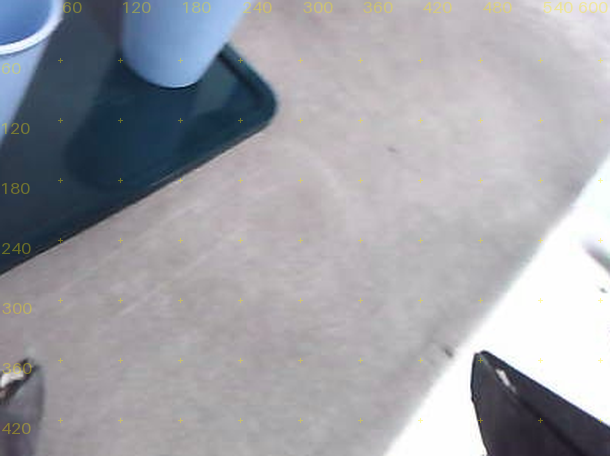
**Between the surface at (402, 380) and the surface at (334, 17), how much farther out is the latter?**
about 172 mm

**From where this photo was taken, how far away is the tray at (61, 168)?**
about 377 mm

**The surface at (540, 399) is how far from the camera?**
about 105 mm

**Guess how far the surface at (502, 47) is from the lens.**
about 681 mm

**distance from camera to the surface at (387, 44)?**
about 598 mm

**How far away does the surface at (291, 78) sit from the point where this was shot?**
about 515 mm

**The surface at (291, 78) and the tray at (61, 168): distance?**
about 201 mm

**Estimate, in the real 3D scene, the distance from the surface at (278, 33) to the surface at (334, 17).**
about 69 mm

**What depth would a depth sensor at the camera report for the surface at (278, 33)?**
about 537 mm

